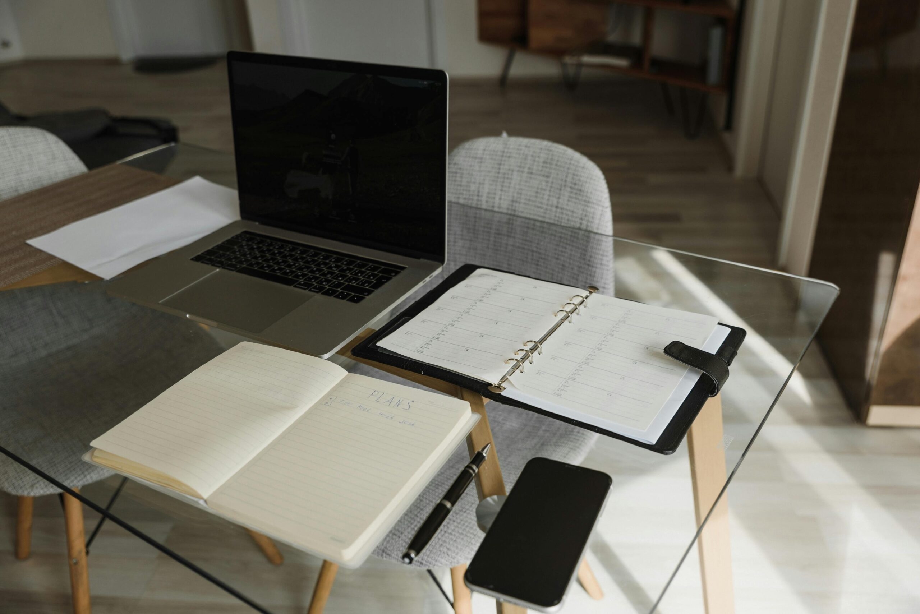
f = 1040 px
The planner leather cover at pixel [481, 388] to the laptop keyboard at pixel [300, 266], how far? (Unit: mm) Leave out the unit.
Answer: 337
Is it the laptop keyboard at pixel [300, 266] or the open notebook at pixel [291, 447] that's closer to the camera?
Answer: open notebook
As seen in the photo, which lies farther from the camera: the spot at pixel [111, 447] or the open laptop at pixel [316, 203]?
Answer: open laptop at pixel [316, 203]
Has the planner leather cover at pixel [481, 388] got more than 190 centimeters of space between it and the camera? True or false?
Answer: False.
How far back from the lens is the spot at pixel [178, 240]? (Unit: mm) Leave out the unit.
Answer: 1264
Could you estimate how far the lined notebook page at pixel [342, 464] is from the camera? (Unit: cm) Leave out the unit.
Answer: 85
